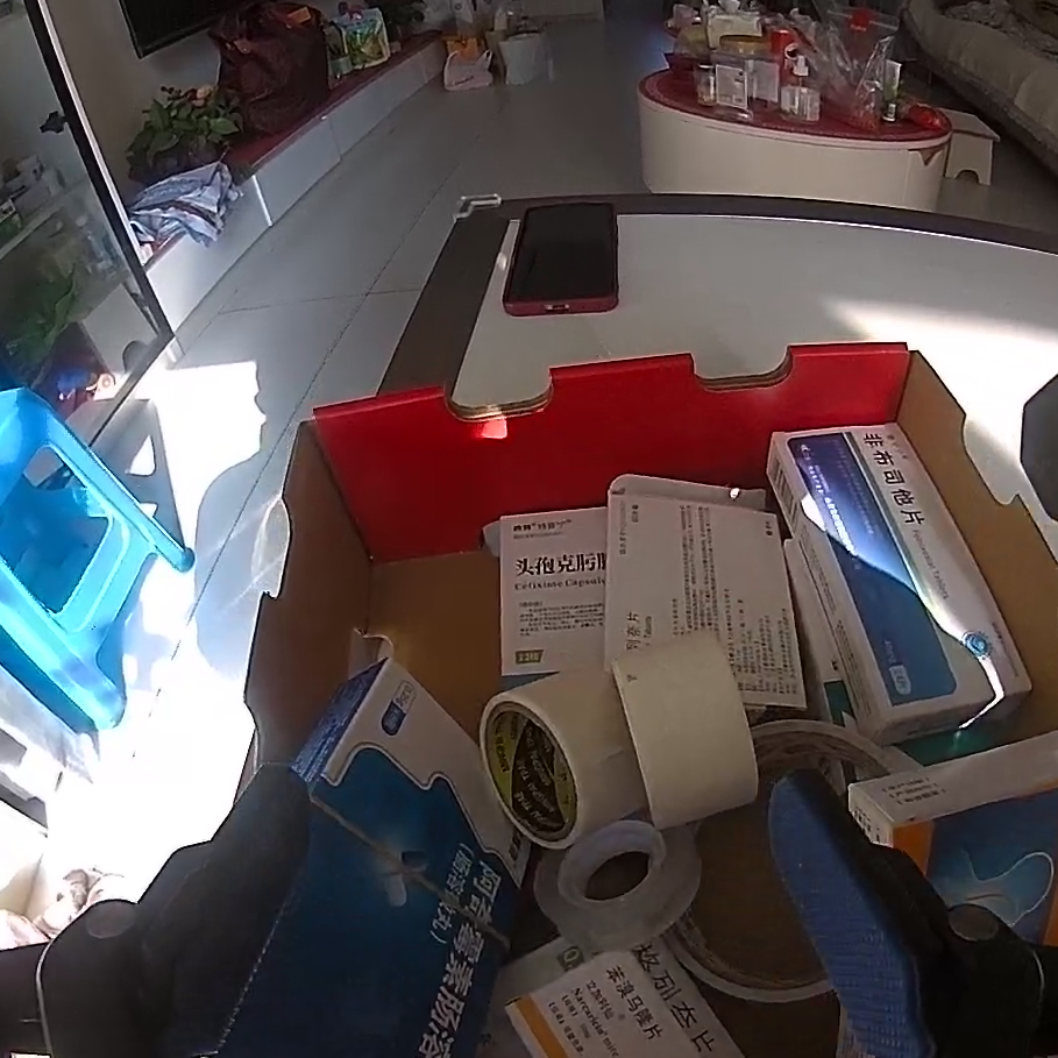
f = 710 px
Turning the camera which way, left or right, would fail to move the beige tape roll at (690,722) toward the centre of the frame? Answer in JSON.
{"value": "left"}
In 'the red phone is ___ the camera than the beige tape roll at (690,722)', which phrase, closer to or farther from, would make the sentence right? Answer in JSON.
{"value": "farther from"}
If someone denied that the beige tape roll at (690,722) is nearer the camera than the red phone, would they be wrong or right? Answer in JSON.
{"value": "wrong"}
